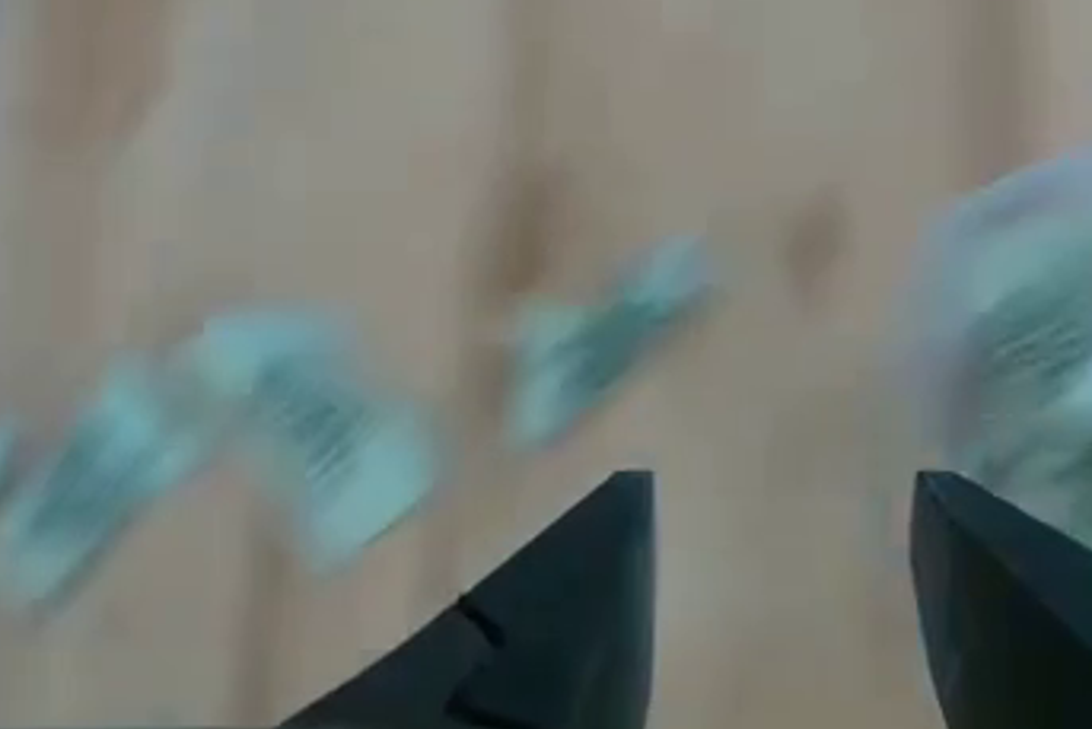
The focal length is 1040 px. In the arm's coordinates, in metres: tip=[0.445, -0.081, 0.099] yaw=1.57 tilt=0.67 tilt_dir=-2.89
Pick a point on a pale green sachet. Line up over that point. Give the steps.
Pale green sachet: at (342, 450)
Where the gripper would land: (856, 585)
Gap right in the picture ~ -0.109 m
Gap up in the picture ~ 0.028 m
Picture right, in the arm's axes = (cos(yaw), sin(yaw)) = (cos(1.57), sin(1.57)) = (0.001, 1.000)
Picture up, in the arm's axes = (-sin(yaw), cos(yaw)) = (-1.000, 0.001)
Move = gap right * picture right + gap up * picture up = -0.109 * (0.001, 1.000) + 0.028 * (-1.000, 0.001) = (-0.028, -0.109) m
Target = tip + move = (0.445, -0.081) + (-0.028, -0.109) = (0.417, -0.190) m
Distance to move = sqrt((-0.028)**2 + (-0.109)**2) = 0.113 m
Lined up to begin with (within 0.02 m)? 0.113 >= 0.02, so no
